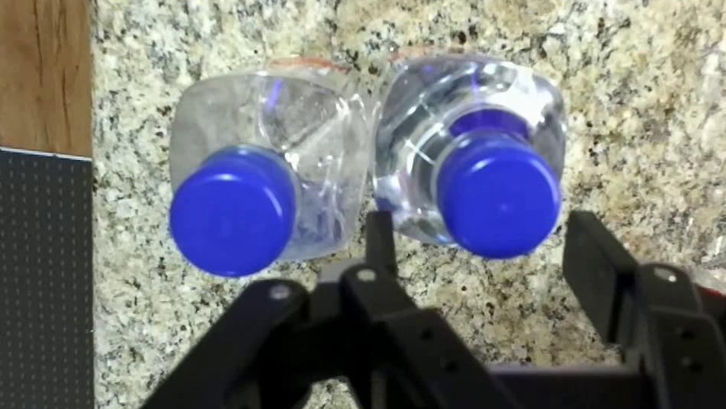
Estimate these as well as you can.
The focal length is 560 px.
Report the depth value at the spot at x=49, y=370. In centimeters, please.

136.5 cm

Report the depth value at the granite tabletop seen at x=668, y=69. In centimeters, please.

29.9 cm

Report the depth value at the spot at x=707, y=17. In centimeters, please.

29.0 cm

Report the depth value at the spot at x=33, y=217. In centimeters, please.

125.2 cm

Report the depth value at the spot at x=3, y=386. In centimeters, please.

138.0 cm

